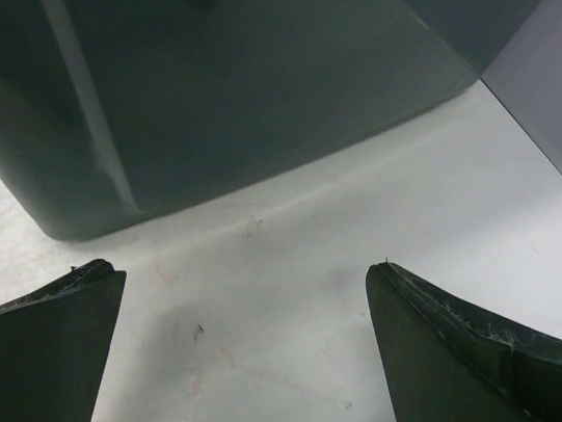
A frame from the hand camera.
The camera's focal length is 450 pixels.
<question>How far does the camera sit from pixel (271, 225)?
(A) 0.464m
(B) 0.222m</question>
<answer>(B)</answer>
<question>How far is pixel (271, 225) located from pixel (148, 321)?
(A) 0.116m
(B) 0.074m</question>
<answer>(B)</answer>
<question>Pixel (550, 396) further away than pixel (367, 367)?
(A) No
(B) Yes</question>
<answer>(A)</answer>
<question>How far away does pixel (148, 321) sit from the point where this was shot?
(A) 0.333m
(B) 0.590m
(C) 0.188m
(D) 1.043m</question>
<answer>(C)</answer>
